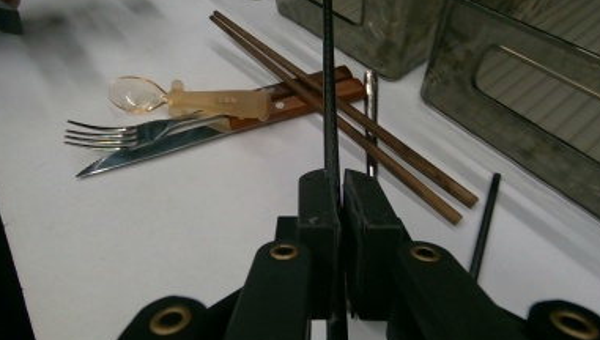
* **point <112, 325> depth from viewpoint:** 17.1 centimetres
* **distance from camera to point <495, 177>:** 20.0 centimetres
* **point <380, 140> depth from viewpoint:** 22.3 centimetres
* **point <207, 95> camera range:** 23.3 centimetres
